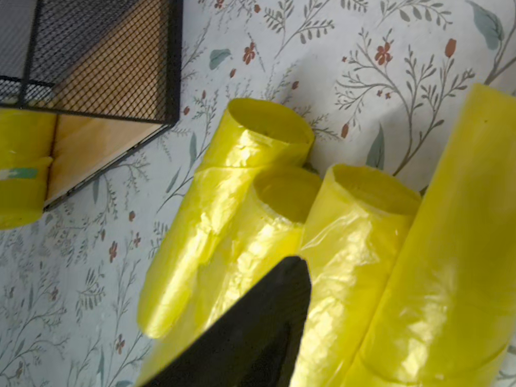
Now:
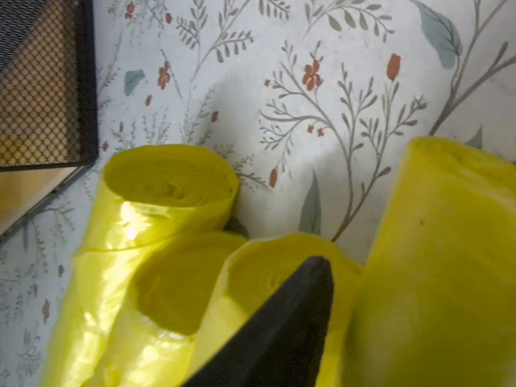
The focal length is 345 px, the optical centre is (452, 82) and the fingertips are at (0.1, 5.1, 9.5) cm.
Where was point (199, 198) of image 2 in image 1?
[290, 138]
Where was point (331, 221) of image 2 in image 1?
[393, 161]
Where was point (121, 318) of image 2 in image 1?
[242, 209]
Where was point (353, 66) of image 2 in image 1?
[418, 47]
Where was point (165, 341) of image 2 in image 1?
[279, 223]
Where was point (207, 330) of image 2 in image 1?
[318, 209]
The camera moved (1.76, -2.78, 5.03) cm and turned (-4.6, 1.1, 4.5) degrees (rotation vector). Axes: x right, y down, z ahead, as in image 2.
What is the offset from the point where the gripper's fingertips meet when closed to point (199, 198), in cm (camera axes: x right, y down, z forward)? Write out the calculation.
Match in image 1: (290, 138)
Lens distortion: small
Without the rotation = (290, 138) rotated by (4.6, -1.1, -4.5) degrees = (288, 123)
Shift in x = 288 - 199 = 89 px
Pixels from centre = 288 - 452 = -164 px
Depth = (focal length * move right - pixels from centre * move ahead) / shift = (345 * 1.76 - (-164) * 5.03) / 89 = (607.2 - (-824.92)) / 89 = 1432.12 / 89 = 16.1 cm
Right of the camera: about -11.9 cm
Down from the camera: about 5.1 cm
From the fingertips = (right, down, depth) - fingertips = (-11.9, 5.1, 16.1) - (0.1, 5.1, 9.5) = (-12.0, 0.0, 6.6) cm
Is that point where the fingertips would close? no
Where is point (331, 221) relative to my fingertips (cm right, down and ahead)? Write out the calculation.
Match in image 1: (393, 161)
Lens distortion: small
Without the rotation = (393, 161) rotated by (4.6, -1.1, -4.5) degrees = (392, 137)
Shift in y = 137 - 221 = -84 px
Pixels from centre = 137 - 82 = 55 px
Depth = (focal length * move down - pixels from centre * move ahead) / shift = (345 * (-2.78) - 55 * 5.03) / (-84) = (-959.1 - 276.65) / (-84) = -1235.75 / (-84) = 14.7 cm
Right of the camera: about -5.2 cm
Down from the camera: about 5.6 cm
From the fingertips = (right, down, depth) - fingertips = (-5.2, 5.6, 14.7) - (0.1, 5.1, 9.5) = (-5.3, 0.5, 5.2) cm
Is that point where the fingertips would close? no
